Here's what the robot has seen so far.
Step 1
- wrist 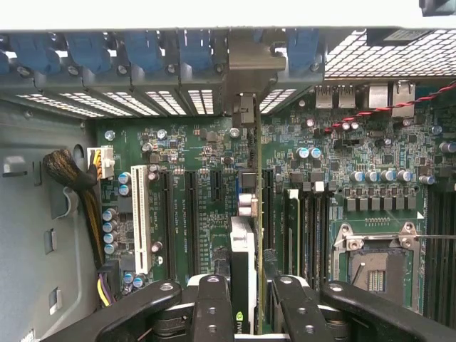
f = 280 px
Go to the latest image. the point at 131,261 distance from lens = 23.0 centimeters
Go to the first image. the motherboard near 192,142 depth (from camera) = 22.8 centimeters
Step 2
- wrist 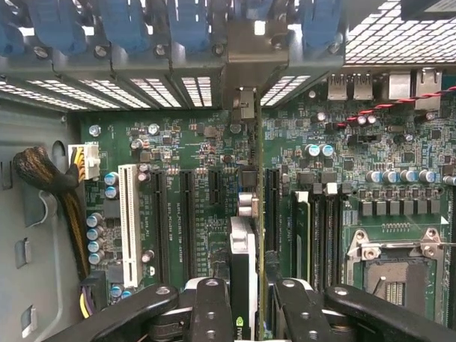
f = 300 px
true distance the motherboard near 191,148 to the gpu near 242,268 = 10.7 centimeters
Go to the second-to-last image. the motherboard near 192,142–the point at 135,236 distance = 8.7 centimeters
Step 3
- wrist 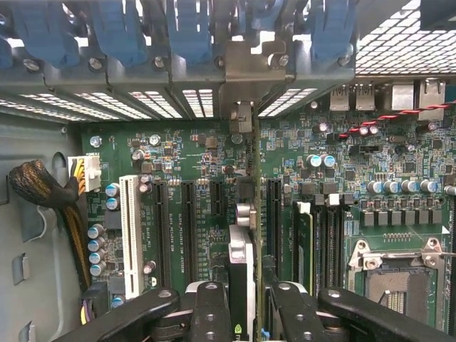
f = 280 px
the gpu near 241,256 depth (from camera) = 13.5 centimeters
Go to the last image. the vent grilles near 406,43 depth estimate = 11.7 centimeters
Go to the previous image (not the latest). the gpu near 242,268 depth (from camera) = 13.1 centimeters
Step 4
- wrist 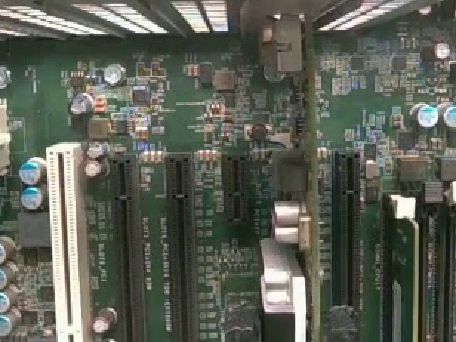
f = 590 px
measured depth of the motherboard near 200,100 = 21.6 centimeters
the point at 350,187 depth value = 21.4 centimeters
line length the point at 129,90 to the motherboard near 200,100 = 2.6 centimeters
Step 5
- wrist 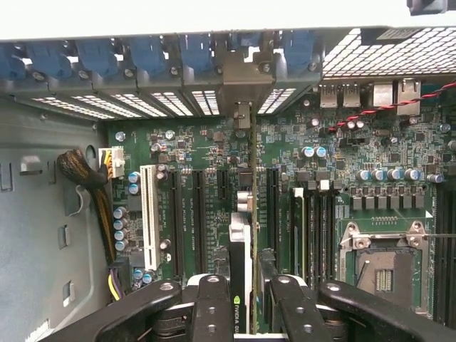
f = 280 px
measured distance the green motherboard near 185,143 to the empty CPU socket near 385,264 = 19.8 centimeters
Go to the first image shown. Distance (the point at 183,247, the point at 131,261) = 4.4 centimeters
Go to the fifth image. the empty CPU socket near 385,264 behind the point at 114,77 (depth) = 11.3 centimeters
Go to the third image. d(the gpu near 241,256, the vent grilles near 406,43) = 11.9 centimeters
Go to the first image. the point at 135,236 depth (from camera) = 22.1 centimeters
